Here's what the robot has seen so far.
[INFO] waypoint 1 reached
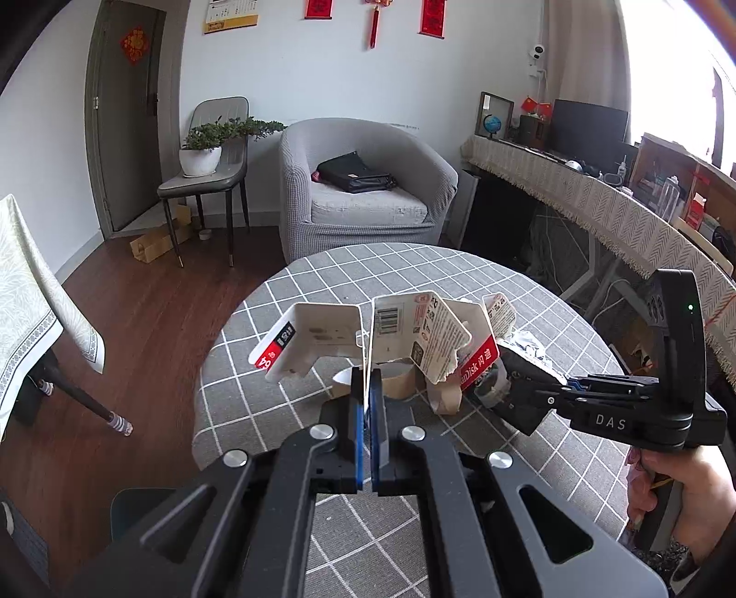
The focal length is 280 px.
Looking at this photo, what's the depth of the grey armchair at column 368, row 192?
116.0 centimeters

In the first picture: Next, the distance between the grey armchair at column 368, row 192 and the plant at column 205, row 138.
77.1 centimeters

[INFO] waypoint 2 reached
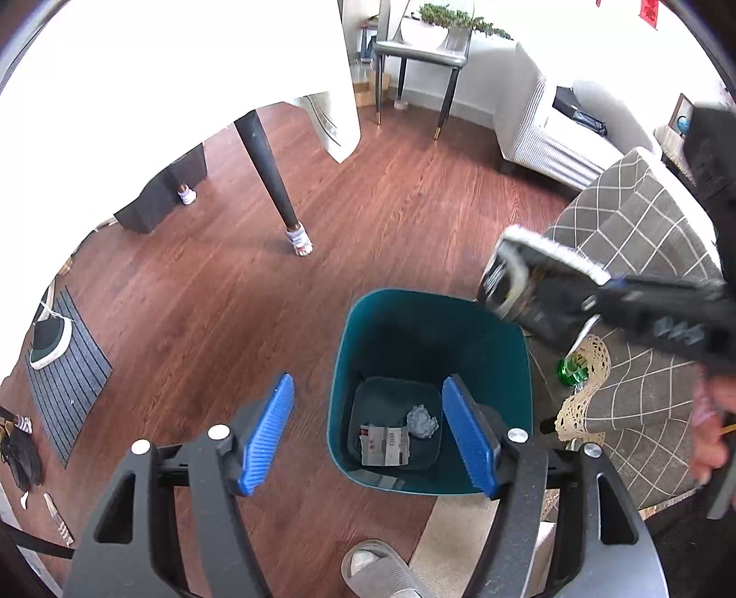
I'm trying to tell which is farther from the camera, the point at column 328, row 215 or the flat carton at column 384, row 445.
the point at column 328, row 215

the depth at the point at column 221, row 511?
4.7 centimeters

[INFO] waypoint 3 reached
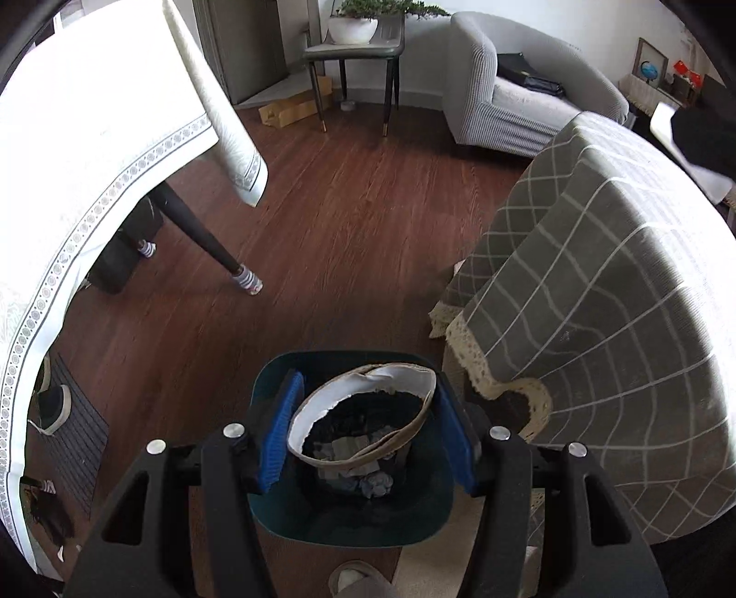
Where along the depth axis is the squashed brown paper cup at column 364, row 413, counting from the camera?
52.6 centimeters

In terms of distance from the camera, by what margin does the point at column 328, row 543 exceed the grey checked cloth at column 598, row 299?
8.2 centimeters

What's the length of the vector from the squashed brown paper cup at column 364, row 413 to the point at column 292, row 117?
144.6 centimeters

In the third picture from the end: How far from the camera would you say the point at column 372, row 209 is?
103.9 centimeters

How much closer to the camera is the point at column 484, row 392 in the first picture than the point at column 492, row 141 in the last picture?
64.2 centimeters

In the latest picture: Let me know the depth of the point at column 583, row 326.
14.7 centimeters

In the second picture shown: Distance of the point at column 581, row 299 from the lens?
11.1 centimeters

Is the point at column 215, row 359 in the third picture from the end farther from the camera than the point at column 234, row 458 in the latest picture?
yes

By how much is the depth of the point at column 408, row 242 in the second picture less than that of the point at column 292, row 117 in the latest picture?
46.4 centimeters

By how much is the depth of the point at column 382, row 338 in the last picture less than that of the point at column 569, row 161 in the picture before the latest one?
16.0 centimeters

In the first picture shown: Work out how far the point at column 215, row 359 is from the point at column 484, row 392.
23.2 centimeters

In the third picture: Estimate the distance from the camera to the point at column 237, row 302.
69.2 centimeters

